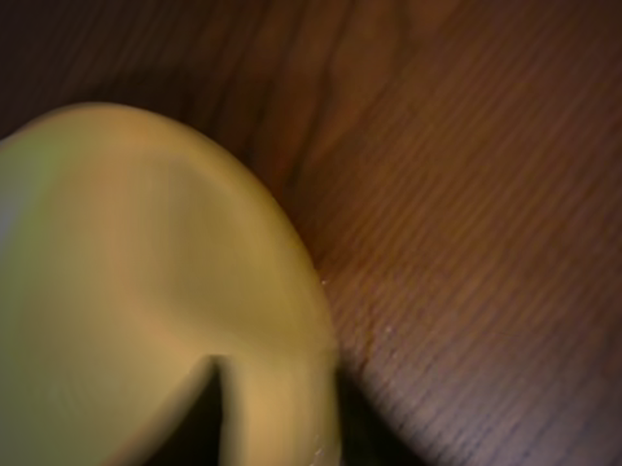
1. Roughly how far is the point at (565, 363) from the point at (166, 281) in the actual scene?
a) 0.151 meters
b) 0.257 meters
a)
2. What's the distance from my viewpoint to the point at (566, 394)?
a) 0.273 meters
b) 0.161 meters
b)
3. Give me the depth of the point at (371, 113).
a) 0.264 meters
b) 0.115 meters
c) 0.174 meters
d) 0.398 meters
c)
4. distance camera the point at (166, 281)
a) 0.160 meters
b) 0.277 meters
a)
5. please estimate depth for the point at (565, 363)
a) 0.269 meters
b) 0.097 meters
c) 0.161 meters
c)
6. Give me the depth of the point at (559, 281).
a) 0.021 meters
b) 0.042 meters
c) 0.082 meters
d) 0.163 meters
d)
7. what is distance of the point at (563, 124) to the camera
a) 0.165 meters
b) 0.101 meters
a)
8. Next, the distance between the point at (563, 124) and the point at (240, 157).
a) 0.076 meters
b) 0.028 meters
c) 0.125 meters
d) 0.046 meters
c)
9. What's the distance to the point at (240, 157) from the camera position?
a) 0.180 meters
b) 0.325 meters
a)
